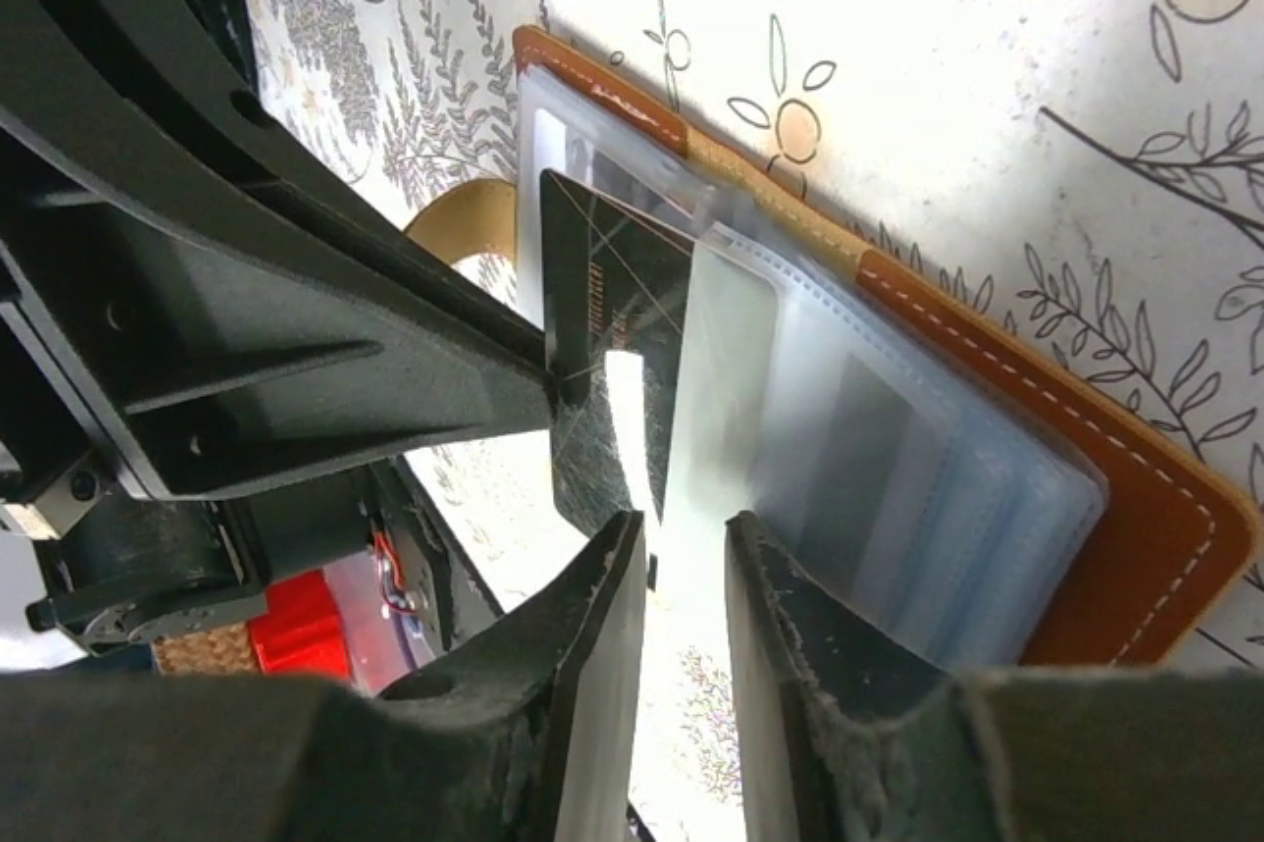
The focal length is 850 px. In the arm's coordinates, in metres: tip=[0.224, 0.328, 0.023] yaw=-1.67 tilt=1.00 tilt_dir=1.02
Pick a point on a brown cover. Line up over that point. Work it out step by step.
Brown cover: pixel (1174, 538)
Spot straight below the gripper: (716, 512)
Offset right in the image ≈ 0.071 m
Offset up in the image ≈ 0.032 m (measured parallel to the ground, though from here the point appears below the landing spot)
Image right, in the arm's axes = (cos(yaw), sin(yaw)) = (cos(-1.67), sin(-1.67)) = (-0.099, -0.995)
Image up, in the arm's axes = (-sin(yaw), cos(yaw)) = (0.995, -0.099)
Move = offset right × image right + offset up × image up = 0.071 × (-0.099, -0.995) + 0.032 × (0.995, -0.099) = (0.025, -0.074) m
Target = tip + move = (0.224, 0.328) + (0.025, -0.074) = (0.249, 0.254) m
Length of the move = √(0.025² + (-0.074)²) = 0.078 m
Lined up to begin with (within 0.02 m)? 0.078 ≥ 0.02, so no
